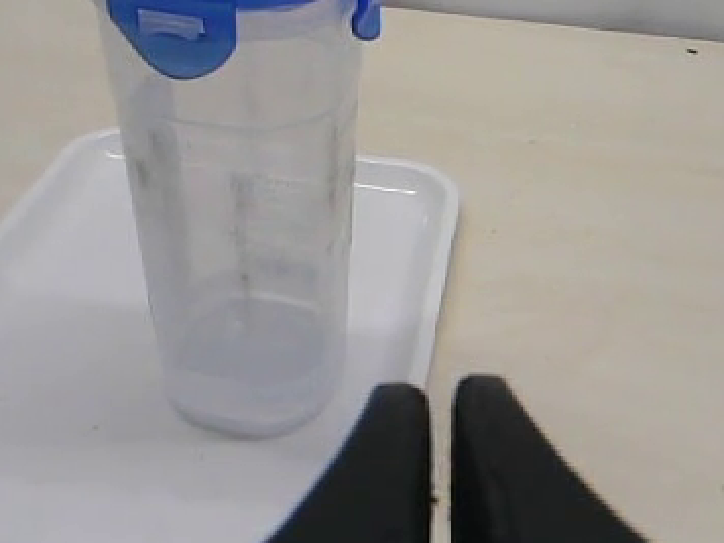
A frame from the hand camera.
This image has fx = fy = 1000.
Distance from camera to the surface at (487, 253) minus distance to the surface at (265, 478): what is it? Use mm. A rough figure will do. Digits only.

110

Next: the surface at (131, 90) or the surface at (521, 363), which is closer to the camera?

surface at (131, 90)

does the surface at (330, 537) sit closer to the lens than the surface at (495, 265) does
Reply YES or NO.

YES.

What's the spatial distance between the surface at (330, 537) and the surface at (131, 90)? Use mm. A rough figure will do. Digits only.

223

